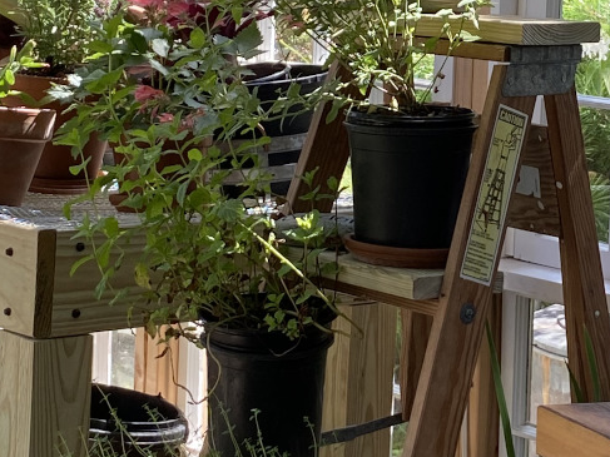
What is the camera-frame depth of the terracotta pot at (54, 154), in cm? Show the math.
Edges: (48, 76), (69, 190)
Real size across the line of sight ≈ 18.5 cm
Apparent size = √((69 - 48)² + (190 - 76)²) = 116 px
Focal length ≈ 1770 px
Depth = focal length · real size / apparent size = 1770 · 18.5 / 116 = 282.3 cm
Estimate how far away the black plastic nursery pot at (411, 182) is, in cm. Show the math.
Edges: (443, 104), (443, 261)
Real size across the line of sight ≈ 20.5 cm
Apparent size = 261 - 104 = 157 px
Depth = focal length · real size / apparent size = 1770 · 20.5 / 157 = 231.1 cm
